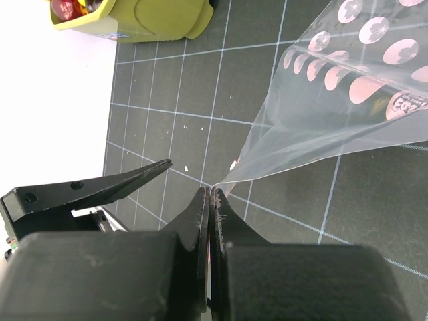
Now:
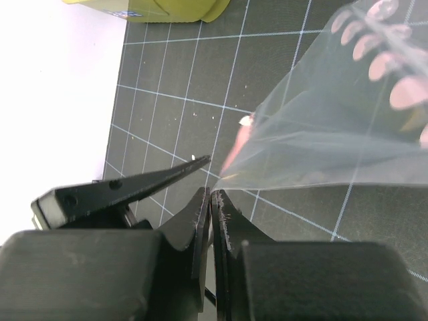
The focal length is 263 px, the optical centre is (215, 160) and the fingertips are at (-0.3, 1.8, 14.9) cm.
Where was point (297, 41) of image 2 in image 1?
[275, 52]
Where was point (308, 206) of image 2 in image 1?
[295, 207]
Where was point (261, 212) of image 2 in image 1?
[253, 217]
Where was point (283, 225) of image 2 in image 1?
[274, 227]
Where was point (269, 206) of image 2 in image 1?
[260, 210]
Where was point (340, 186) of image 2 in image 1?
[324, 185]
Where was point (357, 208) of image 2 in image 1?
[340, 205]
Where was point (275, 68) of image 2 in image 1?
[256, 78]
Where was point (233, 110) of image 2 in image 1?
[220, 120]
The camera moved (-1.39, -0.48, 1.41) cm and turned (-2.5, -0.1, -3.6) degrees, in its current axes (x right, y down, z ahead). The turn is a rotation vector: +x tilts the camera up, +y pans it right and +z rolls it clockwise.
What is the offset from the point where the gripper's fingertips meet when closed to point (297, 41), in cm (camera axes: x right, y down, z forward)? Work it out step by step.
Match in image 1: (275, 52)
Lens distortion: small, but there's too little parallax to triangulate reliably
Depth by eye ≈ 32.1 cm
Right of the camera ≈ 10.2 cm
Down from the camera ≈ -14.6 cm
From the fingertips = (right, down, depth) − fingertips = (10.2, -14.6, 32.1) − (-0.3, 1.8, 14.9) = (10.5, -16.4, 17.2) cm
Would closing now pinch that exact spot? no
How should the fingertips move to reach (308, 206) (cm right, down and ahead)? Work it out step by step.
Match in image 1: (295, 207)
Lens distortion: small
Corrected for the turn = (295, 207) rotated by (2.5, 0.1, 3.6) degrees = (292, 200)
Parallax in x = 292 − 308 = -16 px
Pixels from centre = 292 − 215 = 77 px
Depth = (focal length × move right − pixels from centre × move ahead) / parallax = (263 × (-1.39) − 77 × 1.41) / (-16) = (-365.57 − 108.57) / (-16) = -474.14 / (-16) = 29.6 cm
Right of the camera = (x − centre x) × depth / focal length = (308 − 215) × 29.6 / 263 = 10.5 cm
Down from the camera = (y − centre y) × depth / focal length = (206 − 160) × 29.6 / 263 = 5.2 cm
From the fingertips = (right, down, depth) − fingertips = (10.5, 5.2, 29.6) − (-0.3, 1.8, 14.9) = (10.8, 3.4, 14.7) cm
Would closing now pinch that exact spot? no
